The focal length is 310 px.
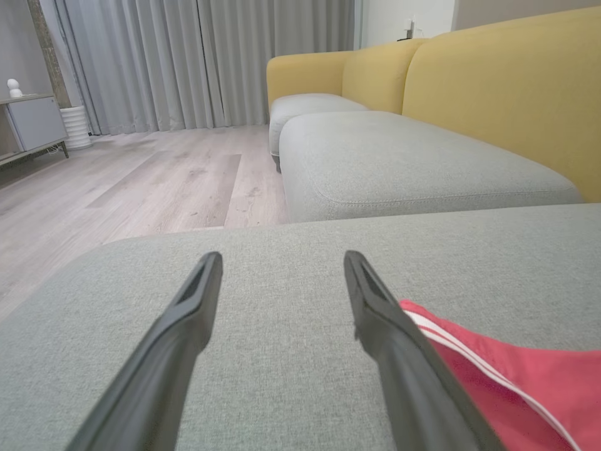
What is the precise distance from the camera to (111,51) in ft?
9.894

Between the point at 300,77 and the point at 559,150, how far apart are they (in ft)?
7.665

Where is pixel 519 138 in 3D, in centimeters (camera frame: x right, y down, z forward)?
(57.7, -23.1, 83.6)

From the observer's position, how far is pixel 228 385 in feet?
0.617

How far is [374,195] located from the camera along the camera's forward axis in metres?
0.582

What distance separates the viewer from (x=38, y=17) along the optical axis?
2.259 metres

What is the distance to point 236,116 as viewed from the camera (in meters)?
3.466

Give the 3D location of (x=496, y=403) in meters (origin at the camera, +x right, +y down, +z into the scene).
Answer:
(0.094, 0.085, 0.144)

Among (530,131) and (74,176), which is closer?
(530,131)

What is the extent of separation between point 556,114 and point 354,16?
315.4 cm

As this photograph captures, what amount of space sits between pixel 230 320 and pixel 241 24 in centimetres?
359.7

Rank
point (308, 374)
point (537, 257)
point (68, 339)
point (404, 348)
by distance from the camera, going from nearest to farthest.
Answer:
point (404, 348) < point (308, 374) < point (68, 339) < point (537, 257)

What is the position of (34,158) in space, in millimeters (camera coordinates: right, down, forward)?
(-2262, -572, 2437)

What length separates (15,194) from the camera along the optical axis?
65.37 inches

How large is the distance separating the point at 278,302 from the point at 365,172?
454 mm

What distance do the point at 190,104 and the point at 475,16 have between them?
278.0cm

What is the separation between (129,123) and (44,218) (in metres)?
2.357

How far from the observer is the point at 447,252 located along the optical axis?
314mm

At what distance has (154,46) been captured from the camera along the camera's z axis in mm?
3063

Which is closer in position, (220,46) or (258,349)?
(258,349)

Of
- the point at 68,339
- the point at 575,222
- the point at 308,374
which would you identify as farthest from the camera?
the point at 575,222

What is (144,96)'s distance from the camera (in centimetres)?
323.3

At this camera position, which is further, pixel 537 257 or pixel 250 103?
pixel 250 103
